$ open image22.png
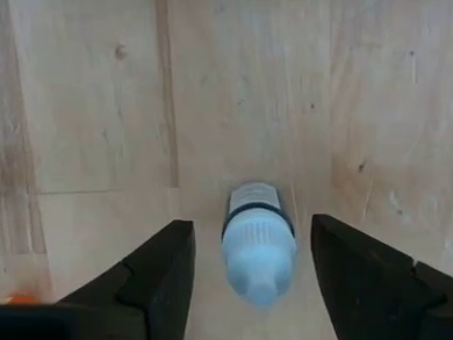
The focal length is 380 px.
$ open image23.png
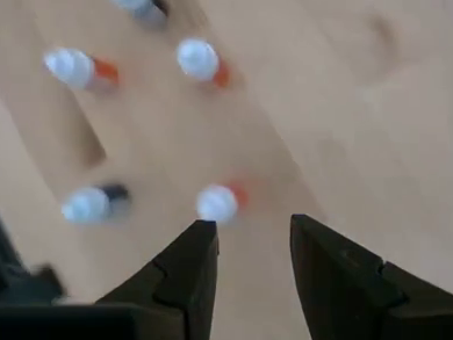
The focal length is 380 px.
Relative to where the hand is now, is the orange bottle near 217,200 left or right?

left

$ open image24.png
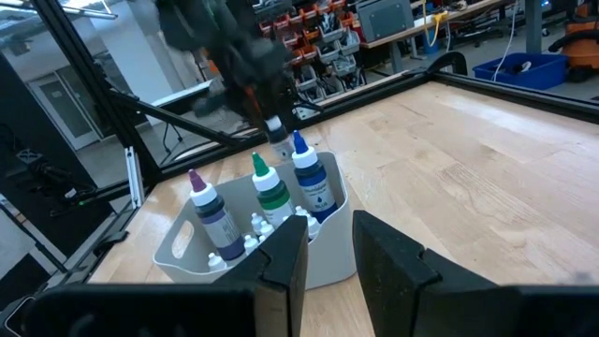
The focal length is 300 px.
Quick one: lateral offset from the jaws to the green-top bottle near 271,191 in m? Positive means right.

-0.042

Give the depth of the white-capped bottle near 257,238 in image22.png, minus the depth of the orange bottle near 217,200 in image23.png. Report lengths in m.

-0.087

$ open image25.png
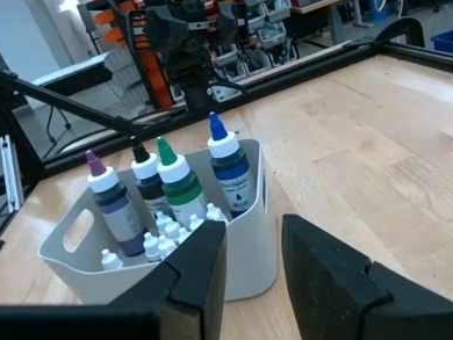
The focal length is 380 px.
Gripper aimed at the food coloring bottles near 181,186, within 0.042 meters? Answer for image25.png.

no

